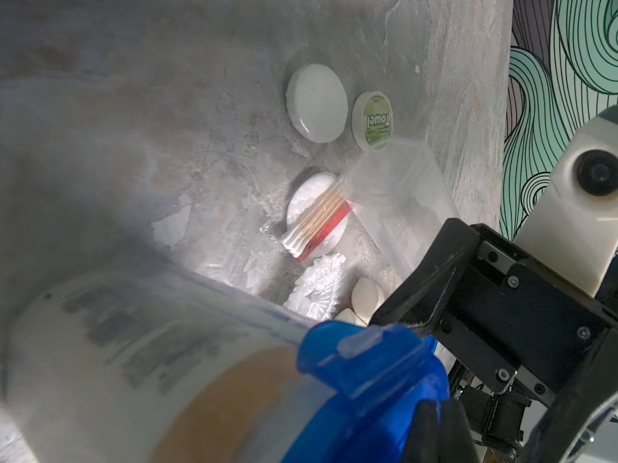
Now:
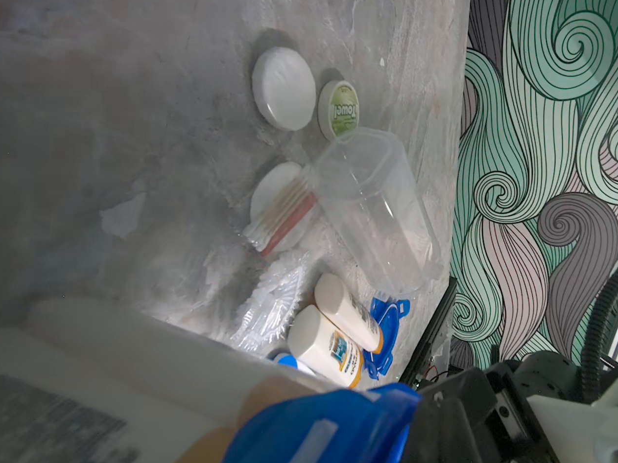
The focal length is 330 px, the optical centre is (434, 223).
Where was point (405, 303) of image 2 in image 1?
hidden
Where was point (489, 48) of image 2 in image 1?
[535, 45]
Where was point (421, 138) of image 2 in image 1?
[461, 142]
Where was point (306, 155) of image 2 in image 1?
[341, 165]
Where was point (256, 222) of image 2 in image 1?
[292, 230]
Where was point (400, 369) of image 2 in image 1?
hidden
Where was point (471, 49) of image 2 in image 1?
[515, 48]
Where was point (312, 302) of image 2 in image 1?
[348, 305]
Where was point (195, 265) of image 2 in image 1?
[236, 270]
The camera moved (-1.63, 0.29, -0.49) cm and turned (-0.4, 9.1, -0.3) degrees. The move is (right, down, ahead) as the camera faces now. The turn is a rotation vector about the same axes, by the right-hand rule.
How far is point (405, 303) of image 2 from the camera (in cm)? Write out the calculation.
Match in image 1: hidden, so can't triangulate
Estimated depth ≈ 48.2 cm
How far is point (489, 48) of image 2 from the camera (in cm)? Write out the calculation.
Match in image 1: (535, 45)
Lens distortion: small, but non-square pixels can throw off triangulation
Estimated depth ≈ 64.4 cm
